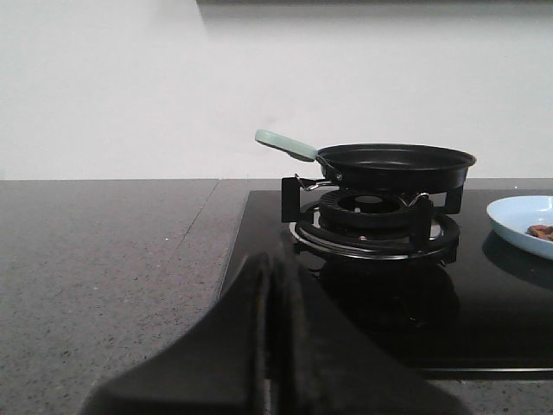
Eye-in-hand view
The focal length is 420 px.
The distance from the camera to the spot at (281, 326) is 98 millimeters.
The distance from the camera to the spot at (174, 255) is 429 millimeters.
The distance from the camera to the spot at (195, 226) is 512 millimeters.
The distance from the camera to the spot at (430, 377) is 252 millimeters.
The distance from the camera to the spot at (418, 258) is 397 millimeters.
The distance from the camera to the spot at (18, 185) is 722 millimeters.
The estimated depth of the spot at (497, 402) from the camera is 232 millimeters.
